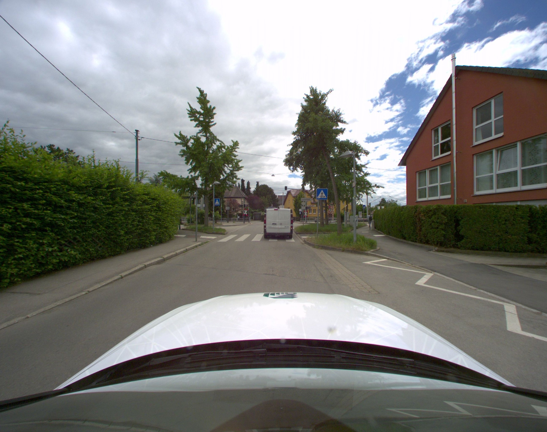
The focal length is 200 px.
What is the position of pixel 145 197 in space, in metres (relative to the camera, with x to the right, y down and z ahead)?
(-5.43, -0.71, 8.45)

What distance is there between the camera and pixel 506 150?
396 inches

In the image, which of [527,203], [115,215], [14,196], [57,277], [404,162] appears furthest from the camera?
[404,162]

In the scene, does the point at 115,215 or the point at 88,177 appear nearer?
the point at 88,177

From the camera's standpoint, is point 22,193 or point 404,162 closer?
point 22,193

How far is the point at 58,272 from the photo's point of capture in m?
5.39

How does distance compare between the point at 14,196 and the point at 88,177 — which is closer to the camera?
the point at 14,196

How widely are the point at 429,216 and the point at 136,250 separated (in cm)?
1247

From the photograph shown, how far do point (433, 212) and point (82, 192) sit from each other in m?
12.6

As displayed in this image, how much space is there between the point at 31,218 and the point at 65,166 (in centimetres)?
198

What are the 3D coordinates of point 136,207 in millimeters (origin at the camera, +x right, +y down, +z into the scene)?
(-5433, -281, 7874)

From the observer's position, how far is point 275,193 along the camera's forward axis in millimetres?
78119

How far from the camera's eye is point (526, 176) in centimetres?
929

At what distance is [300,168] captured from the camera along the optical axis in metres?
11.2

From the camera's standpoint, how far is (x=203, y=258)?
7.32m

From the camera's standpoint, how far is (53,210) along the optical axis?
209 inches

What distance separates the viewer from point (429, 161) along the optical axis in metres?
14.4

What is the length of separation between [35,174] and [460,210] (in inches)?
534

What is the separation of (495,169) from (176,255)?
1563 centimetres

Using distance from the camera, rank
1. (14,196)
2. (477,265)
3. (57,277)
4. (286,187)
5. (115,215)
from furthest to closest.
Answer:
(286,187), (115,215), (477,265), (57,277), (14,196)

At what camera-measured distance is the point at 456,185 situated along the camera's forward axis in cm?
1187

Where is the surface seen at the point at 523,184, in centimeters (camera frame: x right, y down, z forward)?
(1134, -140, 942)

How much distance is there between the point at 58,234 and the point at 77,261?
111 cm
